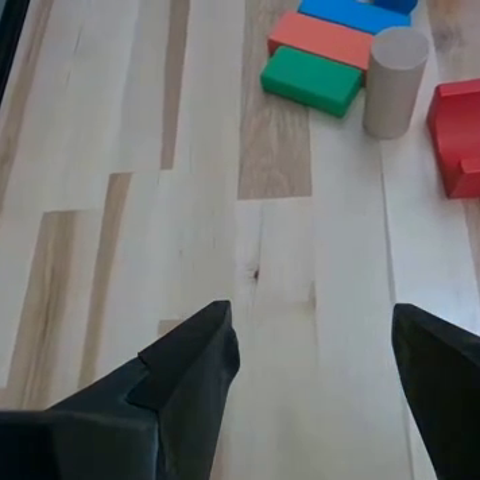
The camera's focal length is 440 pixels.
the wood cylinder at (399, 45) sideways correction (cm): right by 5.5
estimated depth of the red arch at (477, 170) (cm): 22.8
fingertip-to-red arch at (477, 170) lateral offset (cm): right by 9.6
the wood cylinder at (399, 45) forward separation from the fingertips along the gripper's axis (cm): 15.3
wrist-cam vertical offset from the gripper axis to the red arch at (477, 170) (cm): up by 1.2
